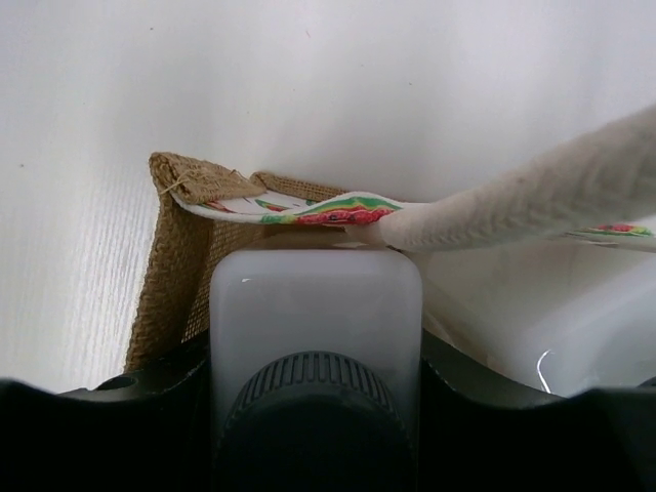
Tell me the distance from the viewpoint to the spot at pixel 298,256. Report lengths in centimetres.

8.8

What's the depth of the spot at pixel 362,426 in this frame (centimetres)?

7.1

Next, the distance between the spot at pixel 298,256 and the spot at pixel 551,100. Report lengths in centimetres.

22.0

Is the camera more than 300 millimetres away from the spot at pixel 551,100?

Nope

